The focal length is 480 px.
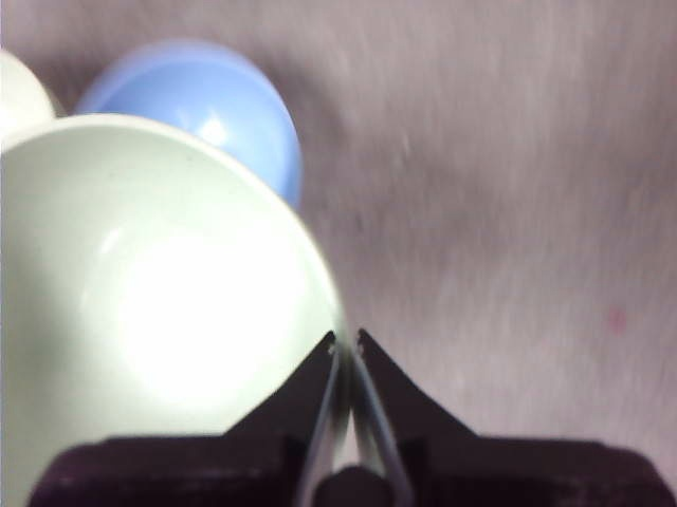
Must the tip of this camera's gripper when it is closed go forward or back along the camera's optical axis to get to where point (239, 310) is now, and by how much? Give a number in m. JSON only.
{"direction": "forward", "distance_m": 0.031}

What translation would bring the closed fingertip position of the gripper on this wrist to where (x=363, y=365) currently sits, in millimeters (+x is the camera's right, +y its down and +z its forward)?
(4, 0, -26)

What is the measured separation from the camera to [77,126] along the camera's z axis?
0.133 meters

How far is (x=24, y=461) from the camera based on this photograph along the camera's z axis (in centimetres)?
15.4

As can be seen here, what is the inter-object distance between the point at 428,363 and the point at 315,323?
15.8 cm

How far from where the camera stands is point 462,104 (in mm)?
300

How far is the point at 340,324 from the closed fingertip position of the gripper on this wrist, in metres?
0.014

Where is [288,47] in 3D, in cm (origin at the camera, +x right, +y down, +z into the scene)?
(-3.9, -13.7, 31.9)

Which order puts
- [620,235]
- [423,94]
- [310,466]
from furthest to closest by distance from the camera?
[423,94] → [620,235] → [310,466]

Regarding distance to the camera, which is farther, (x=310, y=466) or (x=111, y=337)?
(x=111, y=337)

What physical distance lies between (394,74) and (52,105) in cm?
20.8

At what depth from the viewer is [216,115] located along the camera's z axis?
0.977ft

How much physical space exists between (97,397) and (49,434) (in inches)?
0.70

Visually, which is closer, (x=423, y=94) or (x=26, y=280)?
(x=26, y=280)

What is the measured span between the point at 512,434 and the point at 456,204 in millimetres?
140

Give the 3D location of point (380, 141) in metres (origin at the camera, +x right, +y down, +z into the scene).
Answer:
(0.021, -0.071, 0.305)

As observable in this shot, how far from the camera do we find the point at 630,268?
27.8 centimetres

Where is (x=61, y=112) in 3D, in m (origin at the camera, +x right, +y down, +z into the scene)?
(-0.179, -0.088, 0.301)

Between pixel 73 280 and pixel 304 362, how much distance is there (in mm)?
103

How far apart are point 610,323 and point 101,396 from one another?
0.262 metres

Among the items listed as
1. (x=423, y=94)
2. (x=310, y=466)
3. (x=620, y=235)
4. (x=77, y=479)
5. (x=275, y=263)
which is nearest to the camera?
(x=77, y=479)

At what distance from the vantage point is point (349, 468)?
0.070 m

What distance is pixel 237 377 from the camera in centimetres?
16.5

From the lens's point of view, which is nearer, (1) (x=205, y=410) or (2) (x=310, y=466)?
(2) (x=310, y=466)

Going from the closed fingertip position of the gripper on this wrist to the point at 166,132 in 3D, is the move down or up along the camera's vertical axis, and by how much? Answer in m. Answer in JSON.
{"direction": "up", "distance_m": 0.060}

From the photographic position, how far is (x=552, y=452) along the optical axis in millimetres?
57

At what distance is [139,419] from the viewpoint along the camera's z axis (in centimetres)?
16.8
